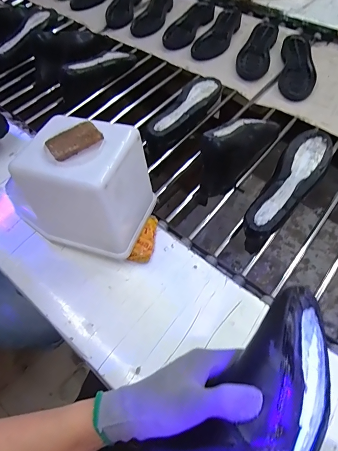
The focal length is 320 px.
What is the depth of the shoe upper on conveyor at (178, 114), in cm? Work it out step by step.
Opposite edges: (218, 79), (147, 151)
Actual size ≈ 23.1 cm
Size in the image = √((218 − 147)² + (151 − 79)²) = 101 px
Distance = focal length × actual size ÷ size in the image = 320 × 23.1 ÷ 101 = 73.2 cm
